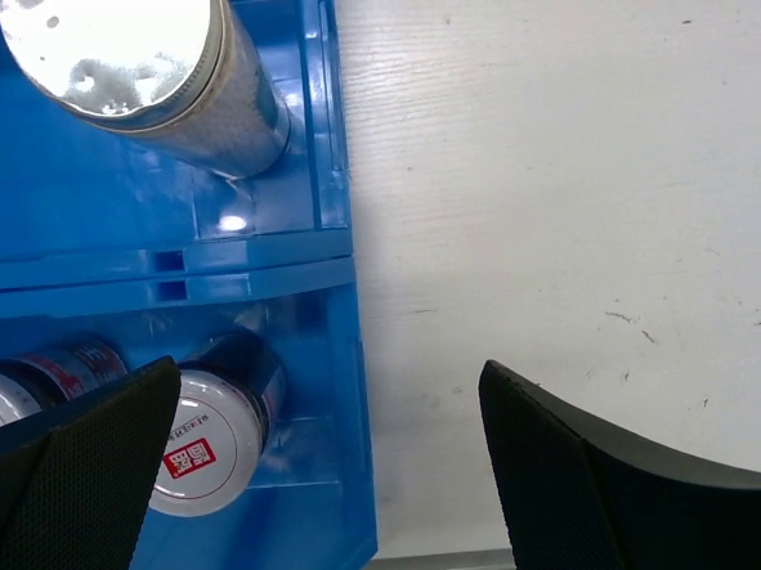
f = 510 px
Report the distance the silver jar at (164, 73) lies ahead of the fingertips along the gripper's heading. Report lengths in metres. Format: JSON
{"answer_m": 0.051}
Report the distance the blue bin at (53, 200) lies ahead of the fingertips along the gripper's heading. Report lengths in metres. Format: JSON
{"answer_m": 0.148}
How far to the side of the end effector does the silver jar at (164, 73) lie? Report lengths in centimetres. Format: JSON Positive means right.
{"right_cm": -4.3}
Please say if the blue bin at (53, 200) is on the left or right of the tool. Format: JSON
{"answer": "left"}
